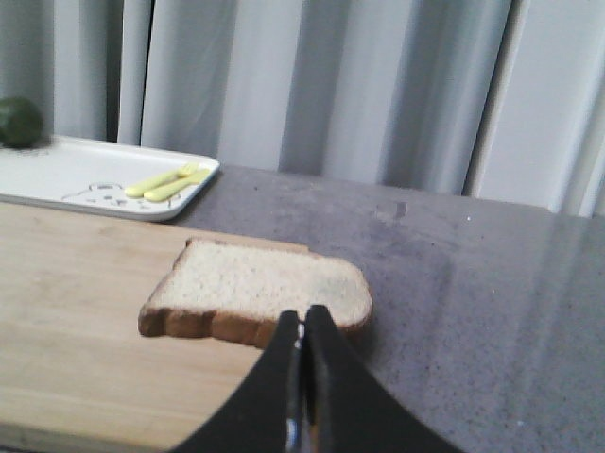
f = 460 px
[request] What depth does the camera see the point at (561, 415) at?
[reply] ~274 mm
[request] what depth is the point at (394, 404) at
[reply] ~72 mm
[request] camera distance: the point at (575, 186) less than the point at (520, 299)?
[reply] no
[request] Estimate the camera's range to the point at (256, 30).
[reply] ~712 mm
